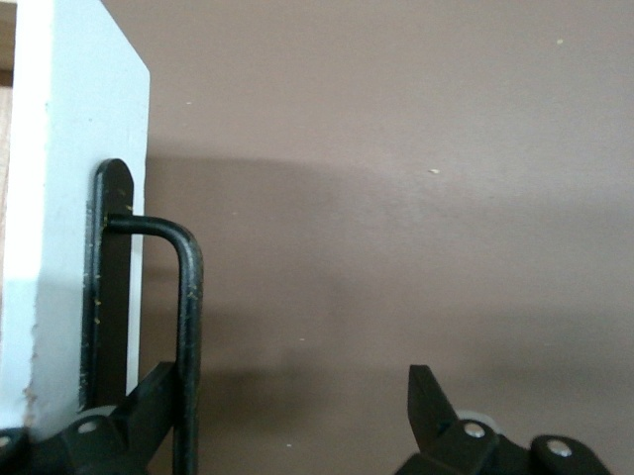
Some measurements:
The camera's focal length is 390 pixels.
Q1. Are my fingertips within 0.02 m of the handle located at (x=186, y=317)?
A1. no

